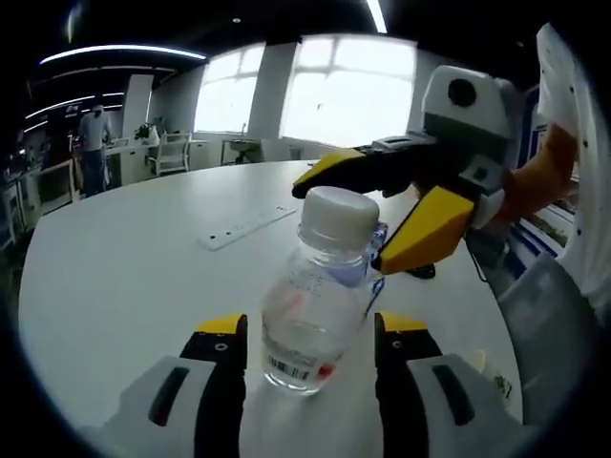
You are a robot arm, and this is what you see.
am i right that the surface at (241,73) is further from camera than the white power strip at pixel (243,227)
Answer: yes
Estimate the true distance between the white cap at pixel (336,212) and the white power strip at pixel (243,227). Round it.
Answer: 37 centimeters
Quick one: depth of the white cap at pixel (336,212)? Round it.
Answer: 7 centimeters
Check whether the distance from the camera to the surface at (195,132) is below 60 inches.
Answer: no
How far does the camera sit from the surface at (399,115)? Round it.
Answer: 201 centimeters
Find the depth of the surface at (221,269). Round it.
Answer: 27 centimeters
